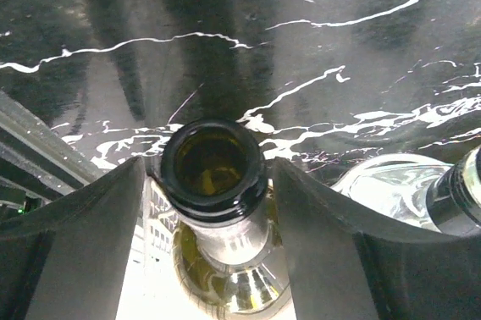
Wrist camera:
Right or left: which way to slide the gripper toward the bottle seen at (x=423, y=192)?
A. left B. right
B.
